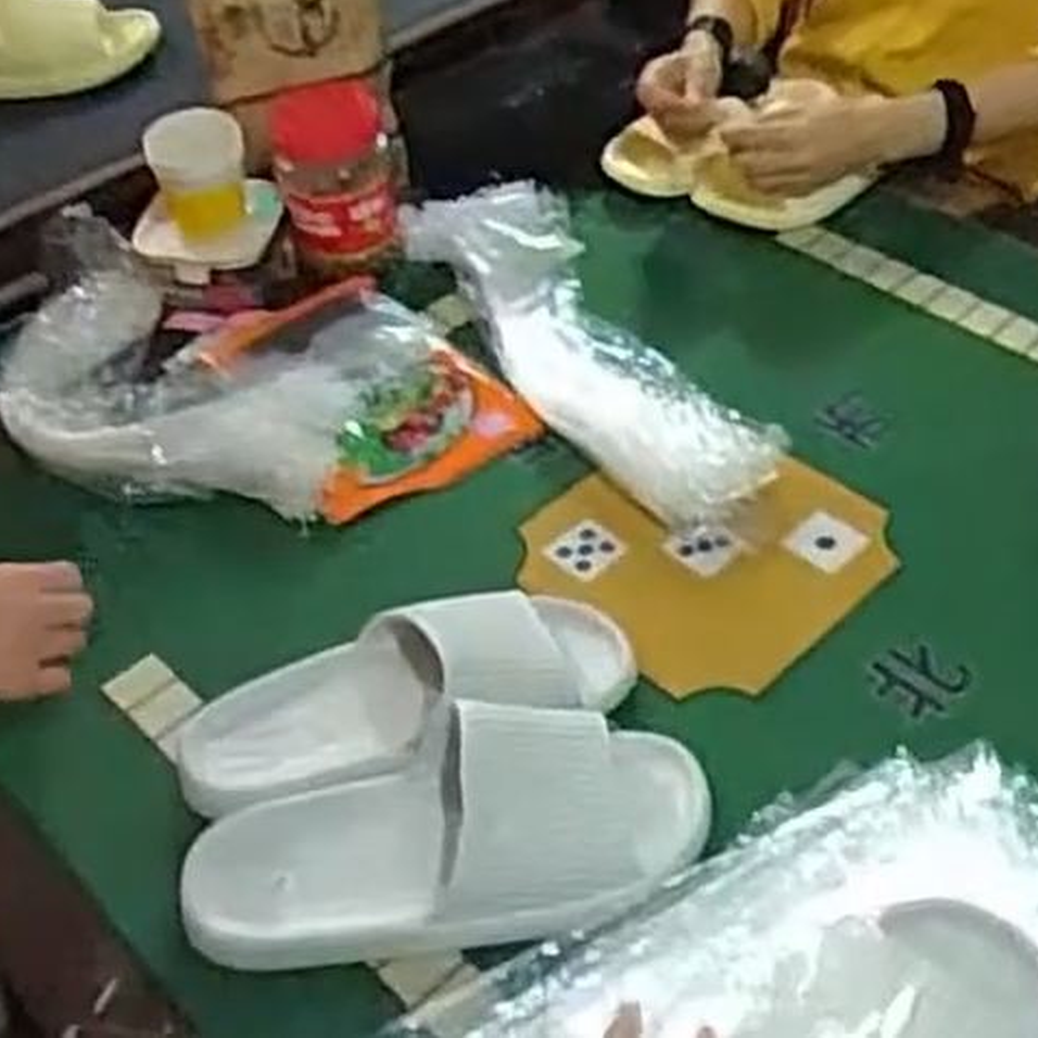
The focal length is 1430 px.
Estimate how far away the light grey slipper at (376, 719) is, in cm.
85.6
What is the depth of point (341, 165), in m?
1.129
